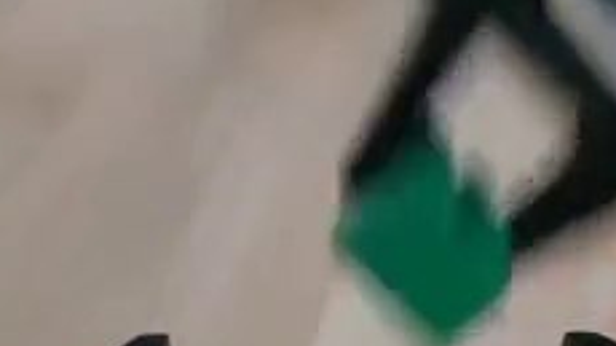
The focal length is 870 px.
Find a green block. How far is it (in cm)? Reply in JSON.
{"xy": [421, 232], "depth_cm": 16.3}
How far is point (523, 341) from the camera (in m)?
0.477
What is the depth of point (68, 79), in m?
0.347
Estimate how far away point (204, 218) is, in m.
0.363
